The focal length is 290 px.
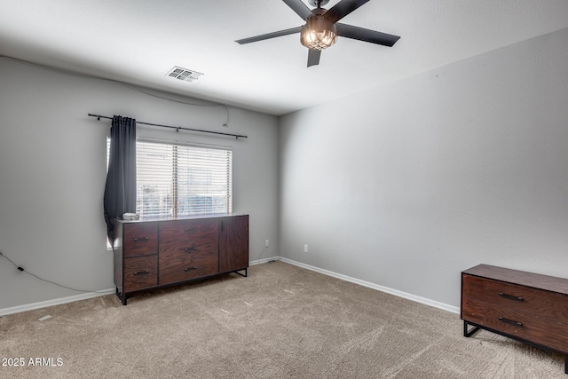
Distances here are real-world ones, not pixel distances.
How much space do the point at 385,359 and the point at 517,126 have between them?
2.30 metres

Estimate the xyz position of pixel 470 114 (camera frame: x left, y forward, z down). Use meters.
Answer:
(-1.85, 2.83, -0.74)

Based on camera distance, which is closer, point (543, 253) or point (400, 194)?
point (543, 253)

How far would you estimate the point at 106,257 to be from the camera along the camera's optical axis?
11.2 ft

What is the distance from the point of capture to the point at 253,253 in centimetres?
479

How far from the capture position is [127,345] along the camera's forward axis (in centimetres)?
226

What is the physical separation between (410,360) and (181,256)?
2.61 meters

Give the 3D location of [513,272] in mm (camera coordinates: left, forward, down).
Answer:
(-1980, 2465, 712)

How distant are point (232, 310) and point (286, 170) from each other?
265 centimetres

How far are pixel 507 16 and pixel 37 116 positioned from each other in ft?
14.4

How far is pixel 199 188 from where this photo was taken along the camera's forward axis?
4.22 m

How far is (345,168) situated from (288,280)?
1744 mm

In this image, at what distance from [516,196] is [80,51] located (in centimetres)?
423

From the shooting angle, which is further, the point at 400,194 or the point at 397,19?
the point at 400,194

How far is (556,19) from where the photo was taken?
2191 millimetres

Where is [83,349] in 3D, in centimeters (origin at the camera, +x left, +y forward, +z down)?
(155, 221, 124)

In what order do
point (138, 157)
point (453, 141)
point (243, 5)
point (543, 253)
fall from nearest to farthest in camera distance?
point (243, 5)
point (543, 253)
point (453, 141)
point (138, 157)

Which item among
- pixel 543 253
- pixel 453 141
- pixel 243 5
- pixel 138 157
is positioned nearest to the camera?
pixel 243 5

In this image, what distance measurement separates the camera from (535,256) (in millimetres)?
2438

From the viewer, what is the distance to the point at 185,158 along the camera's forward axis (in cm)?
407

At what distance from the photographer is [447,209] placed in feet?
9.83

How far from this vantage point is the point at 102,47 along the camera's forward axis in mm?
2621

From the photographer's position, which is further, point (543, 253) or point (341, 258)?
point (341, 258)
